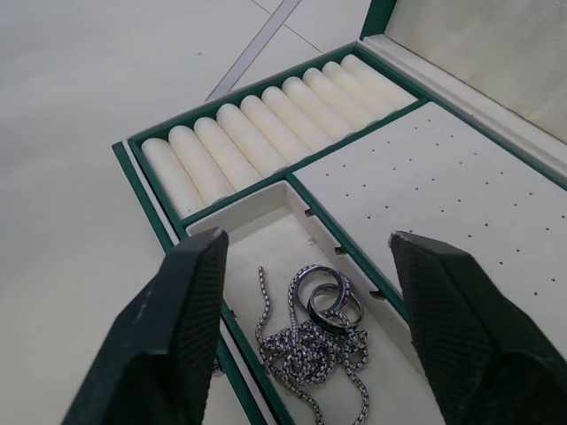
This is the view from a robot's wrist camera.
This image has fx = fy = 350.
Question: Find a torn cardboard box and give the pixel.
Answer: I can't find the torn cardboard box in this picture.

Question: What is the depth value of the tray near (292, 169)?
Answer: I'd estimate 16.2 cm.

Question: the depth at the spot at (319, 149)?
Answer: Around 17.0 cm.

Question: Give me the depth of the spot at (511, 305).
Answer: Approximately 6.5 cm.

